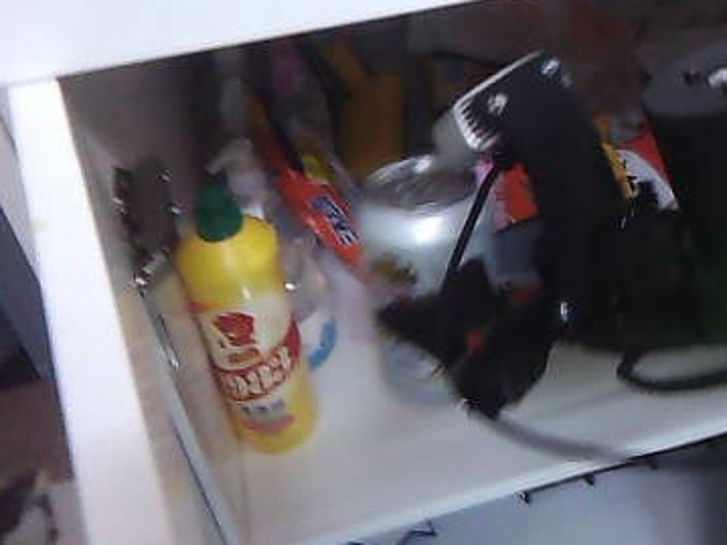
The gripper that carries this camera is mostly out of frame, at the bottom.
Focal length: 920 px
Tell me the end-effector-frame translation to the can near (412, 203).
Left by 0.9 inches, down by 5.4 inches, forward by 11.1 inches.
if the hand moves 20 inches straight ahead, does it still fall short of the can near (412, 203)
No.
